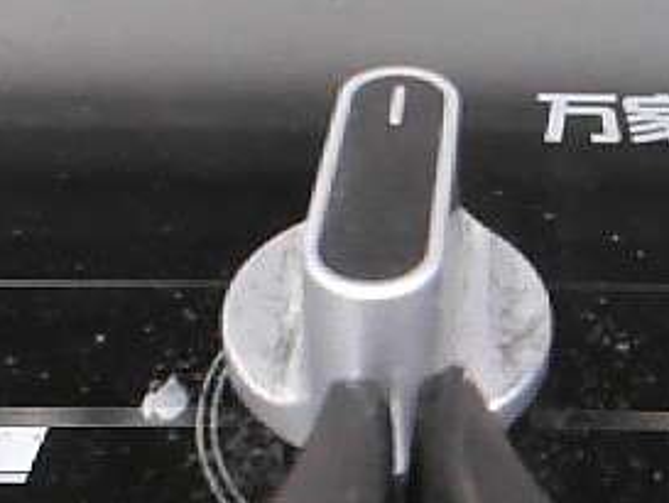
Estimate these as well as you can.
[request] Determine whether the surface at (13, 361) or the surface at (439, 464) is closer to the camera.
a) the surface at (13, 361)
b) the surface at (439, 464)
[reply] b) the surface at (439, 464)
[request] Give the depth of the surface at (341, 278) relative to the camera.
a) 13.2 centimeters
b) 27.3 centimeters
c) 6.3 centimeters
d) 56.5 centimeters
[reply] a) 13.2 centimeters
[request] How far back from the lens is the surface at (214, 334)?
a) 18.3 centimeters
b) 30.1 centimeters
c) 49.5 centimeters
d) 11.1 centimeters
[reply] a) 18.3 centimeters
